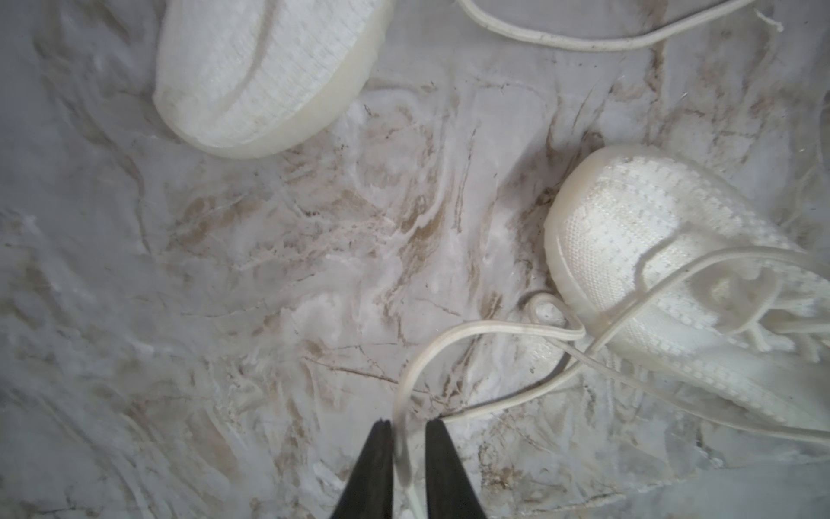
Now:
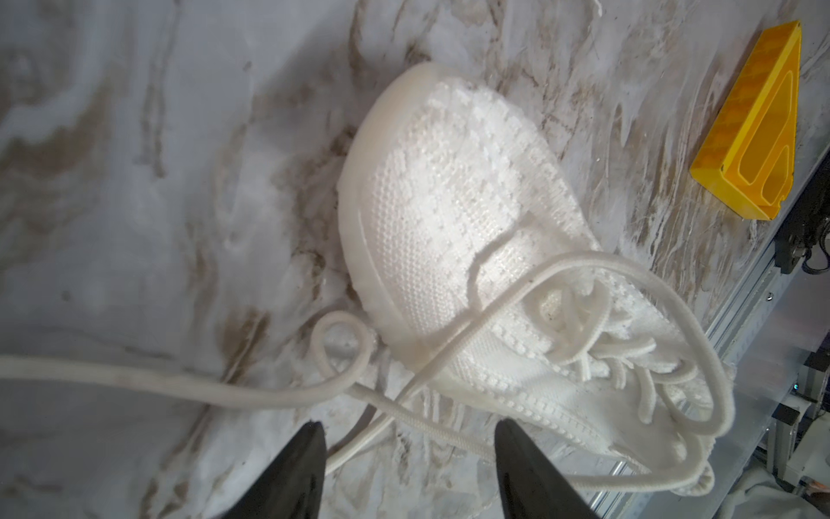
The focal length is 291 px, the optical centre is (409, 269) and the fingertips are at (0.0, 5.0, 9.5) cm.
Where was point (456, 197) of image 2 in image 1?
[621, 222]
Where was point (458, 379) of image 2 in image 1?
[632, 343]
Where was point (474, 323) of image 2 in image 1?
[640, 300]
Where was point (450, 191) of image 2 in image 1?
[616, 220]
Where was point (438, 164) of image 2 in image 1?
[606, 208]
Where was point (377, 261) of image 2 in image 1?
[569, 263]
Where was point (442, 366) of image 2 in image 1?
[617, 328]
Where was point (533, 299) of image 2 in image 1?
[702, 285]
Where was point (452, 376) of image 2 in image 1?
[627, 339]
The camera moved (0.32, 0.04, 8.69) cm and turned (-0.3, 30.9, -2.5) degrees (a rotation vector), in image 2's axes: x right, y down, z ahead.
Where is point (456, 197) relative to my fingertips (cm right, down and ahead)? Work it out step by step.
Match in image 1: (621, 222)
Lens distortion: small
Corrected for the turn = (621, 222) rotated by (0.3, -30.9, 2.5) degrees = (437, 234)
Disparity in y = 234 - 197 = 37 px
Pixels from centre = 234 - 269 = -35 px
Depth = (focal length × move down - pixels from centre × move ahead) / disparity = (291 × 0.04 - (-35) × 8.69) / 37 = (11.64 - (-304.15)) / 37 = 315.79 / 37 = 8.5 cm
Right of the camera = (x - centre x) × depth / focal length = (456 - 409) × 8.5 / 291 = 1.4 cm
Down from the camera = (y - centre y) × depth / focal length = (197 - 269) × 8.5 / 291 = -2.1 cm
From the fingertips = (right, down, depth) - fingertips = (1.4, -2.1, 8.5) - (0.0, 5.0, 9.5) = (1.4, -7.1, -1.0) cm
Would closing now pinch that exact spot? no
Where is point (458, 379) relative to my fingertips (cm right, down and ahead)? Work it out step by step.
Match in image 1: (632, 343)
Lens distortion: small
Corrected for the turn = (632, 343) rotated by (0.3, -30.9, 2.5) degrees = (440, 331)
Disparity in y = 331 - 379 = -48 px
Pixels from centre = 331 - 269 = 62 px
Depth = (focal length × move down - pixels from centre × move ahead) / disparity = (291 × 0.04 - 62 × 8.69) / (-48) = (11.64 - 538.78) / (-48) = -527.14 / (-48) = 11.0 cm
Right of the camera ≈ 1.8 cm
Down from the camera ≈ 3.9 cm
From the fingertips = (right, down, depth) - fingertips = (1.8, 3.9, 11.0) - (0.0, 5.0, 9.5) = (1.8, -1.1, 1.5) cm
Would closing now pinch that exact spot? no
